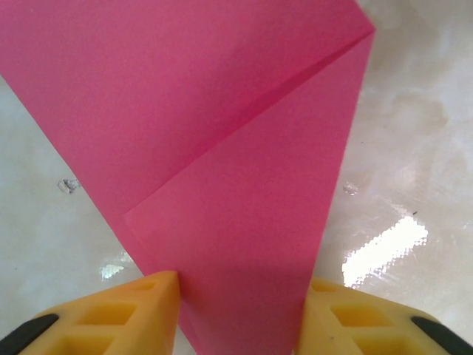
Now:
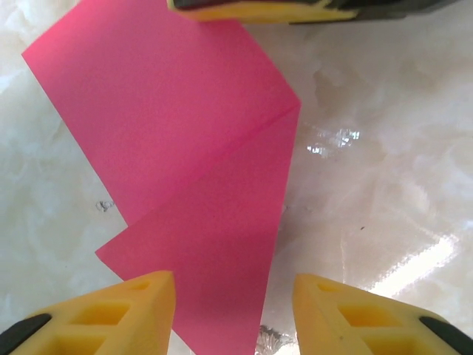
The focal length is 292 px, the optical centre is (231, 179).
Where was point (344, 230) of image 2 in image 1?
[391, 216]
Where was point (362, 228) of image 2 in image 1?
[415, 213]
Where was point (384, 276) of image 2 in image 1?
[441, 277]
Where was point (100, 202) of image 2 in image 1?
[65, 180]
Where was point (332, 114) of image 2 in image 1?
[382, 65]
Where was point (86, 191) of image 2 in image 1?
[44, 165]
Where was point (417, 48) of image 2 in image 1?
out of view
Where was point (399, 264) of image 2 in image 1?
[459, 261]
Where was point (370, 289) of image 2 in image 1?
[421, 289]
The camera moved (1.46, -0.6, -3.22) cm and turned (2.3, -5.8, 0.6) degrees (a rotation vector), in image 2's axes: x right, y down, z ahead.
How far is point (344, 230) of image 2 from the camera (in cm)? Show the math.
Same point in image 1: (391, 216)
Lens distortion: small
Without the rotation = (391, 216) rotated by (-2.3, 5.8, -0.6) degrees = (433, 229)
Parallax in x = 433 − 344 = 89 px
Pixels from centre = 433 − 231 = 202 px
Depth = (focal length × move right − pixels from centre × move ahead) ÷ parallax = (292 × 1.46 − 202 × (-3.22)) ÷ 89 = (426.32 − (-650.44)) ÷ 89 = 1076.76 ÷ 89 = 12.1 cm
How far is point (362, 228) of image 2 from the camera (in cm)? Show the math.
Same point in image 1: (415, 213)
Lens distortion: small
Without the rotation = (415, 213) rotated by (-2.3, 5.8, -0.6) degrees = (461, 226)
Parallax in x = 461 − 362 = 99 px
Pixels from centre = 461 − 231 = 230 px
Depth = (focal length × move right − pixels from centre × move ahead) ÷ parallax = (292 × 1.46 − 230 × (-3.22)) ÷ 99 = (426.32 − (-740.6)) ÷ 99 = 1166.92 ÷ 99 = 11.8 cm
